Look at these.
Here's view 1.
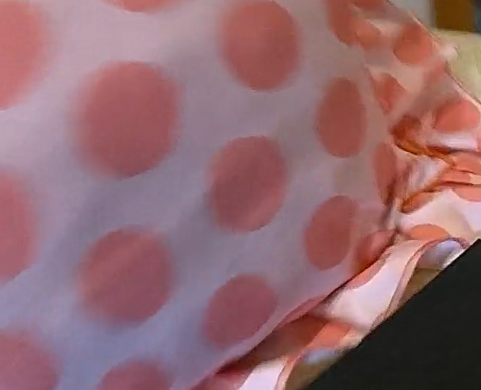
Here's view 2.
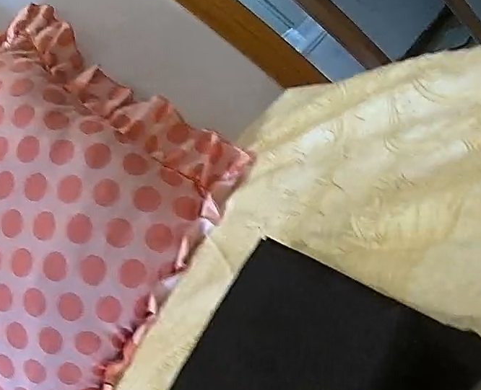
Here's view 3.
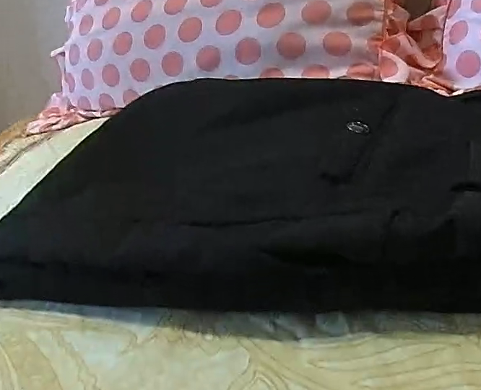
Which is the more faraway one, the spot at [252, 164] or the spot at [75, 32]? spot at [75, 32]
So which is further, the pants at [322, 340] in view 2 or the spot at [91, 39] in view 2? spot at [91, 39] in view 2
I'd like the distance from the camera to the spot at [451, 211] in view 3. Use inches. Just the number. 5.3
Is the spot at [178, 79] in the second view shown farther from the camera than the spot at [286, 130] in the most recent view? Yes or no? yes
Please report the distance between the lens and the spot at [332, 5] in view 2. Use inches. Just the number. 84.7
